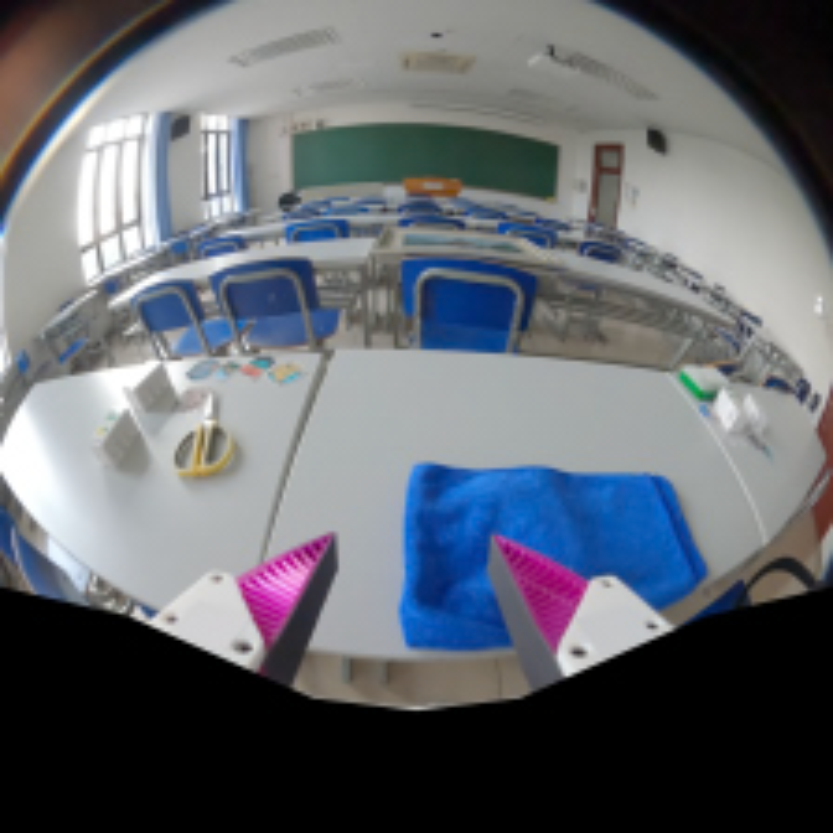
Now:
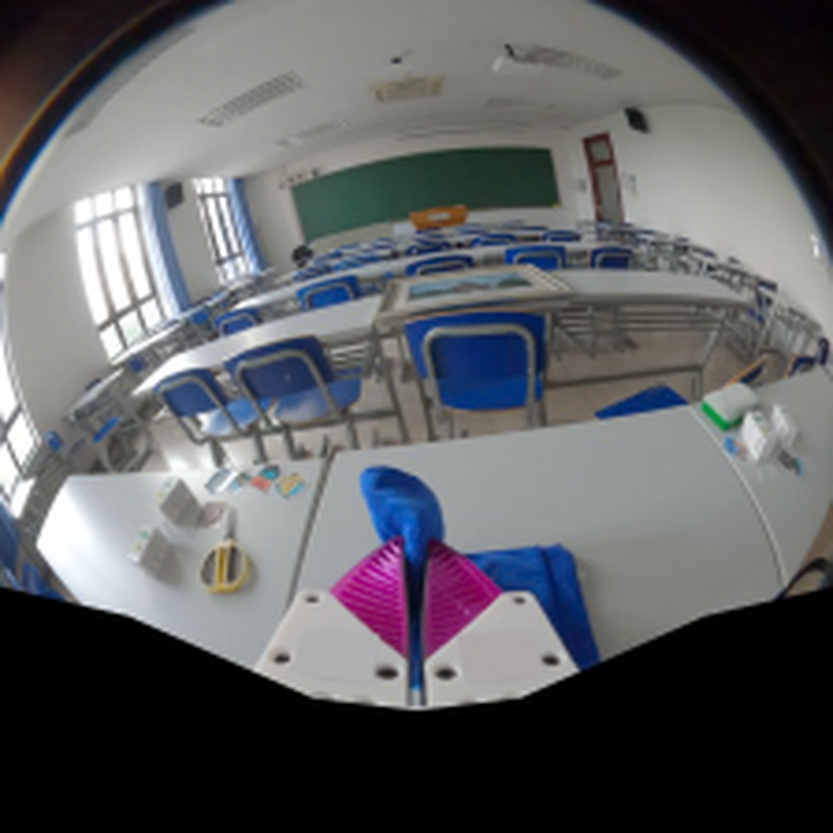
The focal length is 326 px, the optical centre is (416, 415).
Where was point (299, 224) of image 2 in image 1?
[291, 172]
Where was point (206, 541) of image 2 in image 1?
[182, 425]
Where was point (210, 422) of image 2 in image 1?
[180, 340]
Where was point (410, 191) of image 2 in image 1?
[409, 157]
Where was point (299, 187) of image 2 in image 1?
[300, 136]
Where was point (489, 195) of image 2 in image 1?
[486, 175]
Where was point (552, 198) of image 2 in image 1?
[548, 192]
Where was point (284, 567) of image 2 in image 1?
[276, 446]
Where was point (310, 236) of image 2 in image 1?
[300, 184]
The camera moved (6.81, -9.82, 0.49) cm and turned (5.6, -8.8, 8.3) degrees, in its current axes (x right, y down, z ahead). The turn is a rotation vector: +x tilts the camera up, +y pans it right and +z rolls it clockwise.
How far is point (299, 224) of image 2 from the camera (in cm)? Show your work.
Match in image 1: (291, 172)
Lens distortion: too large to triangulate
Depth ≈ 574.7 cm
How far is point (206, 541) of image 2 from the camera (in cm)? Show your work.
Match in image 1: (182, 425)
Lens distortion: too large to triangulate
Depth ≈ 38.1 cm
